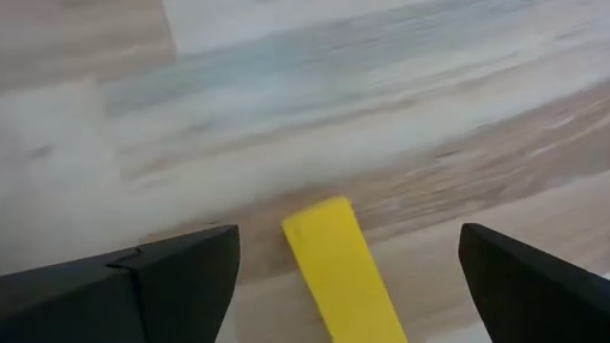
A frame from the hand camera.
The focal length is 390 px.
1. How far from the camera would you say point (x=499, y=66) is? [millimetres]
about 159 millimetres
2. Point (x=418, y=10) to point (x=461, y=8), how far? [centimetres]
about 1.9 centimetres
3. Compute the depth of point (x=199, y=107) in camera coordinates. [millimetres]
about 140 millimetres
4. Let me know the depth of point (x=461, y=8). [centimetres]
about 15.6 centimetres
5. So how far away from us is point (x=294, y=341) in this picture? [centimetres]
about 14.7 centimetres
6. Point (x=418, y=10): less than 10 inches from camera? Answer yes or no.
yes
